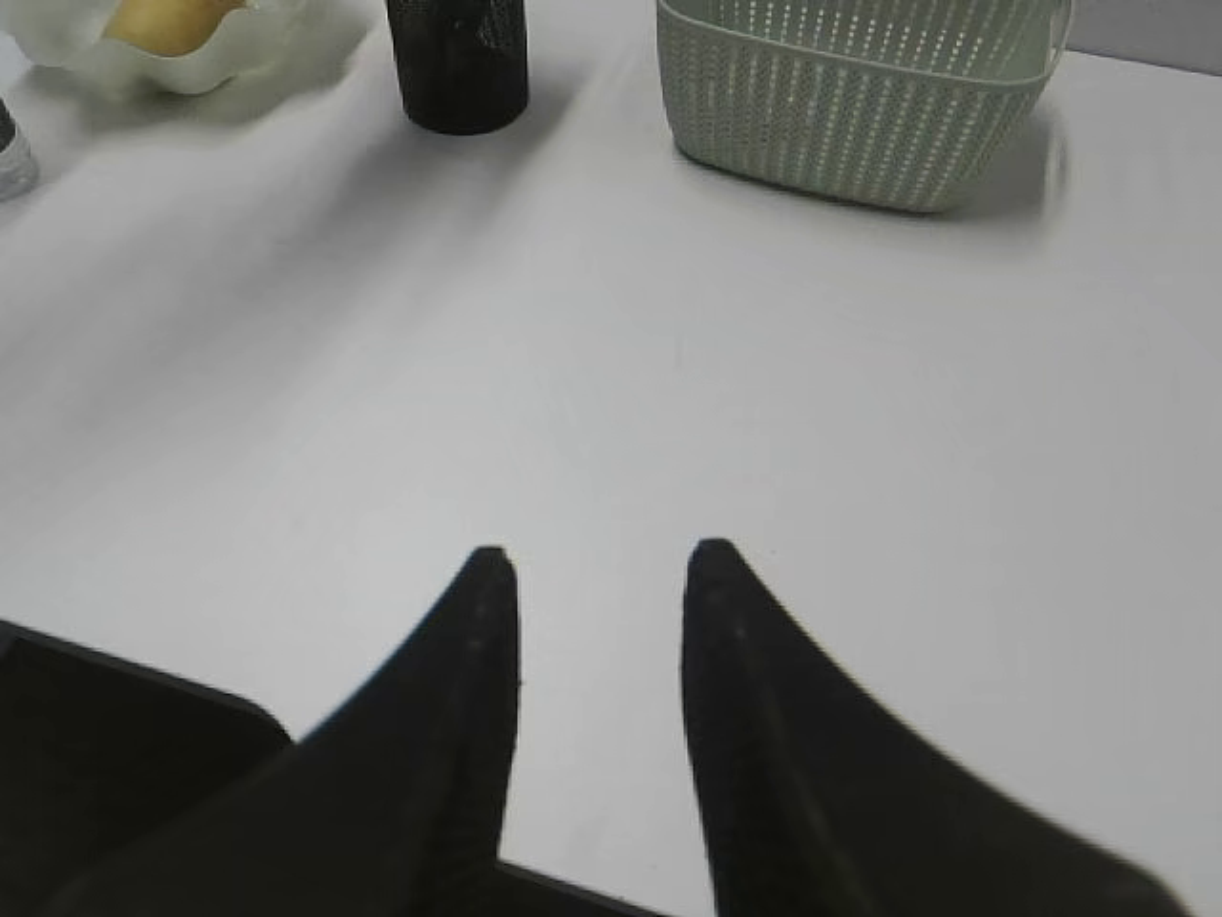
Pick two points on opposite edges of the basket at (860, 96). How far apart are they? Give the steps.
Actual span ≈ 18.3 cm
Edge pixels: (665, 106), (1032, 106)
Span in pixels = 1032 - 665 = 367 px
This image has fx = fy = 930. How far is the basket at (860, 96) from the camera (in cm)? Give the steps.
Depth = focal length × actual span / span in pixels = 930 × 18.3 / 367 = 46.4 cm
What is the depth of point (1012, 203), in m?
0.513
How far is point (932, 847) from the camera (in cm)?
6.1
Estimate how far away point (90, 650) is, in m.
0.351
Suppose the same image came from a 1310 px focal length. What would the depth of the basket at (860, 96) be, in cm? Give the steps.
Depth = focal length × actual span / span in pixels = 1310 × 18.3 / 367 = 65.3 cm
